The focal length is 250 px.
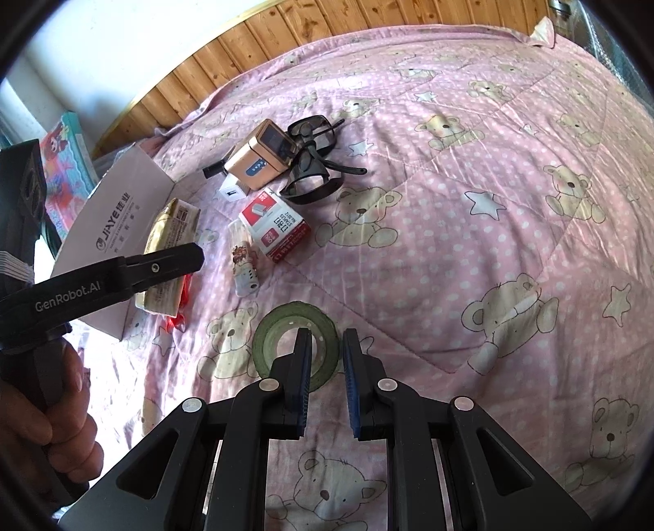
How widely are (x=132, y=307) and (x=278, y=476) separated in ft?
0.919

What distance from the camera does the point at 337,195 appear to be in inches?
7.83

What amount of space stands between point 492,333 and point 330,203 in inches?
5.91

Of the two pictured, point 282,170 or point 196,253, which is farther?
point 282,170

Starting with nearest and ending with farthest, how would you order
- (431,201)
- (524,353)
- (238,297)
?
1. (524,353)
2. (431,201)
3. (238,297)

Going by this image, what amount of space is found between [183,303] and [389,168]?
0.716 feet

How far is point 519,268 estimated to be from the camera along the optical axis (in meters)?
0.114

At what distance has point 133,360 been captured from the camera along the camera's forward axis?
0.207 m

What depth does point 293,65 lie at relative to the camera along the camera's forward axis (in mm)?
491

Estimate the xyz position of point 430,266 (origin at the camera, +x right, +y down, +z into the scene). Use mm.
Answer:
(63, -3, 140)

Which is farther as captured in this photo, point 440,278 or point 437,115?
point 437,115

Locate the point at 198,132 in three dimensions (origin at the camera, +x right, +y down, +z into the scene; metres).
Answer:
(-0.309, -0.339, 0.497)

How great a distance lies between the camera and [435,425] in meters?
0.063

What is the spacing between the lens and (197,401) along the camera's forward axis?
0.217 ft

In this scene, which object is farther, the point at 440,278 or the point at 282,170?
the point at 282,170

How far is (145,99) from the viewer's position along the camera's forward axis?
1.770 feet

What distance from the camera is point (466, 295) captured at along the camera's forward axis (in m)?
0.123

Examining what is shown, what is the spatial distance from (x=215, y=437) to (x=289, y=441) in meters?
0.071

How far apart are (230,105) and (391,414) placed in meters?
0.691

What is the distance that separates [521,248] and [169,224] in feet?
0.724

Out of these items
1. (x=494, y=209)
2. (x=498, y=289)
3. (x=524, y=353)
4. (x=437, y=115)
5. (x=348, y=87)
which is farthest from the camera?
(x=348, y=87)

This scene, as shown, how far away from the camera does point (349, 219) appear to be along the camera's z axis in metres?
0.182

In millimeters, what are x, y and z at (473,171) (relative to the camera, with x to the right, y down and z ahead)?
(116, -77, 159)
